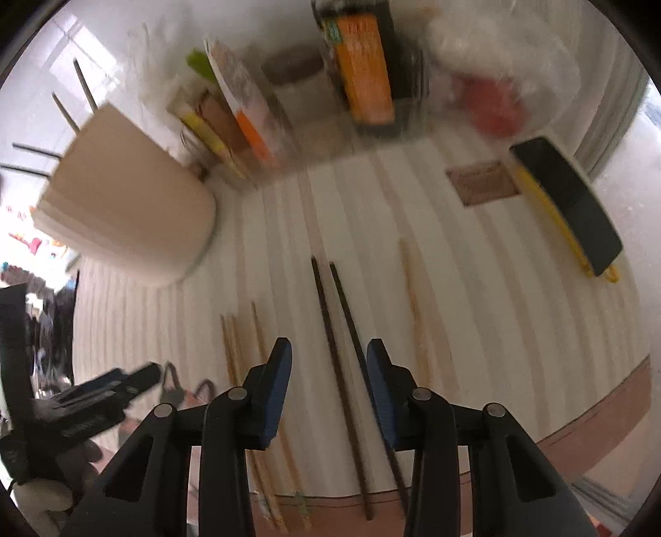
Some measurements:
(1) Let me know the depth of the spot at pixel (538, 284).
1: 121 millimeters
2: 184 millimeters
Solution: 2
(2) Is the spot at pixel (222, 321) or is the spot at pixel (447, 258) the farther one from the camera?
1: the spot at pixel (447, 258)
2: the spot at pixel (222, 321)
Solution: 2
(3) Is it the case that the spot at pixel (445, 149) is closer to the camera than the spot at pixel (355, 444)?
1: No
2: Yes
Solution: 1
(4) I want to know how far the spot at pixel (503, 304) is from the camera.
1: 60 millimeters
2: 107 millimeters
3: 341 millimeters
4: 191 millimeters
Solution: 4
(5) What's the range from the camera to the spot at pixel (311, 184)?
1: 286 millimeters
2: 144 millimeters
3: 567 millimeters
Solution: 1
